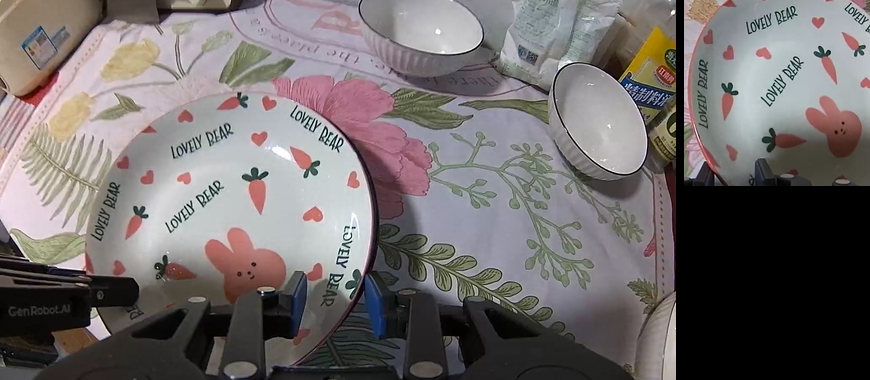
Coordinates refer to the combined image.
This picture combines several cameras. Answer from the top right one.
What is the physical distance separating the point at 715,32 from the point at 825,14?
102 mm

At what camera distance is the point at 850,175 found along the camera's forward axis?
19.0 centimetres

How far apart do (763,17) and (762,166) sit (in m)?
0.116

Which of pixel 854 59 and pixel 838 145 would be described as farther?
pixel 854 59

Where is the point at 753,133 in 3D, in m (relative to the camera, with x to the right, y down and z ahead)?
(-0.016, 0.029, 0.179)

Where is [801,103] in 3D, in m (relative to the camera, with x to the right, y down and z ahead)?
(0.020, 0.008, 0.204)

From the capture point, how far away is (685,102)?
0.644 ft

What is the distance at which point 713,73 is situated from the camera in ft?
0.558

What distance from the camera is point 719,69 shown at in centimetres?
17.5

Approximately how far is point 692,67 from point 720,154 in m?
0.057

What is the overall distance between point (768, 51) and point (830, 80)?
60 millimetres

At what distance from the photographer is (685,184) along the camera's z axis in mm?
97

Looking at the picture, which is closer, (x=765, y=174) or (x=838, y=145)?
(x=765, y=174)

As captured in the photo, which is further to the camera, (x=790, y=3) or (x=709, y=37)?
(x=790, y=3)

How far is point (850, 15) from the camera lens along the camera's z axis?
22.1 cm

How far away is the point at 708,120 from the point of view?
0.155 m

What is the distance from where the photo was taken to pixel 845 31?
8.81 inches

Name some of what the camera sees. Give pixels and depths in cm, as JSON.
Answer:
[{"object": "rabbit plate", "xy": [799, 88], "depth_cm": 20.6}]
